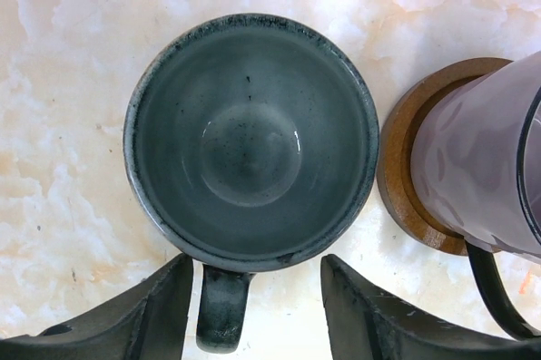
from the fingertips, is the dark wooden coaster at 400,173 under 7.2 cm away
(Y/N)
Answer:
N.
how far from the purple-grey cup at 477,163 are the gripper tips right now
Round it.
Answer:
9 cm.
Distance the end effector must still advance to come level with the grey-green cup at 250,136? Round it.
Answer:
4 cm.
